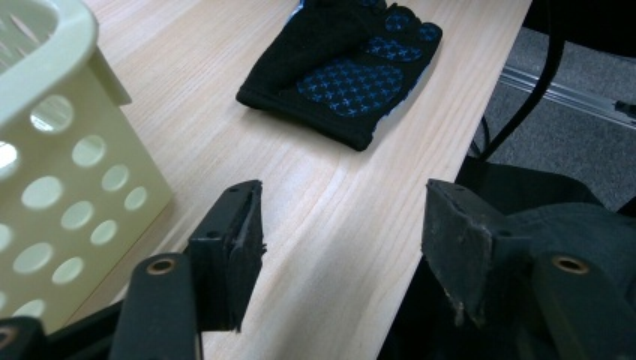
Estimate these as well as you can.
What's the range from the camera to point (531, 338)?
6.1 centimetres or so.
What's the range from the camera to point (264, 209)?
14.1 centimetres or so.
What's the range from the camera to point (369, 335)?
11.7 centimetres or so.
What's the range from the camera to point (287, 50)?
17.4 centimetres or so.
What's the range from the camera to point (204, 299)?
6.9 centimetres or so.
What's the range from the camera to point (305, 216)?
14.0 centimetres or so.
